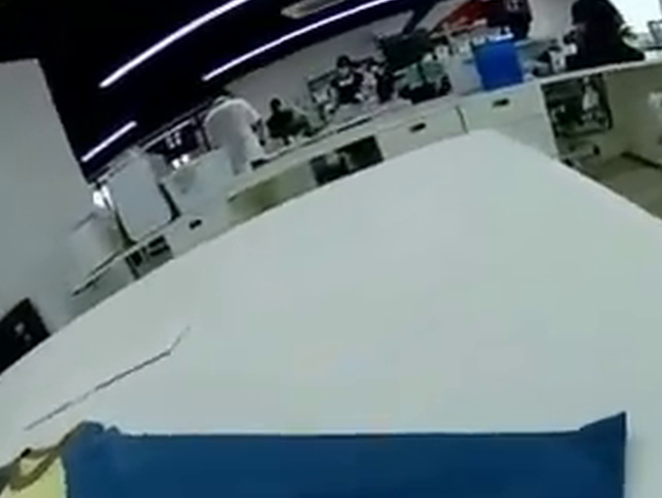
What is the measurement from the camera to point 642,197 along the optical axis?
7.570 feet

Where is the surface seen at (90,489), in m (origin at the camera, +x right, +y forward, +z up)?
(-0.185, 0.297, -0.155)

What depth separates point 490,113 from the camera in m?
2.16

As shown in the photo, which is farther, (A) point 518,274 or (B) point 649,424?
(A) point 518,274

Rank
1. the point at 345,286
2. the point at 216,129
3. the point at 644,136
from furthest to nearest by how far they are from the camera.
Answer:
the point at 216,129
the point at 644,136
the point at 345,286

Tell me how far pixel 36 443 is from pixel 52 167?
3.33 m

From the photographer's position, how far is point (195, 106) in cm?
615.7

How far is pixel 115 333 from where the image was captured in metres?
0.74

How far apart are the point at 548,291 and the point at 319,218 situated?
0.52 m

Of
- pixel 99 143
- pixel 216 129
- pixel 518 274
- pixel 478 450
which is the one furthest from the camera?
pixel 99 143

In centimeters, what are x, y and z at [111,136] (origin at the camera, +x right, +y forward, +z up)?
(-285.7, 583.1, 155.8)

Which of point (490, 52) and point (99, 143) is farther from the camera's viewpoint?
point (99, 143)

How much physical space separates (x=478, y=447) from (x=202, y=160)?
2.53 meters

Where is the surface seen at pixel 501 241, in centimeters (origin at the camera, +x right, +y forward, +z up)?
(13.1, 36.9, 0.8)

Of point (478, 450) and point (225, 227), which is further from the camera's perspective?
point (225, 227)

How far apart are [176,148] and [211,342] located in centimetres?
582.4

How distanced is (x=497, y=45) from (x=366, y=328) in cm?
238.1

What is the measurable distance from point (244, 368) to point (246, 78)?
6630 mm

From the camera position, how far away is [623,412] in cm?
15.6

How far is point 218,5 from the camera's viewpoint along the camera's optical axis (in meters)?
4.77

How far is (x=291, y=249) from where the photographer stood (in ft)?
2.17

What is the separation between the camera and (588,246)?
0.987 feet

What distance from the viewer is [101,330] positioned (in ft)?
2.76
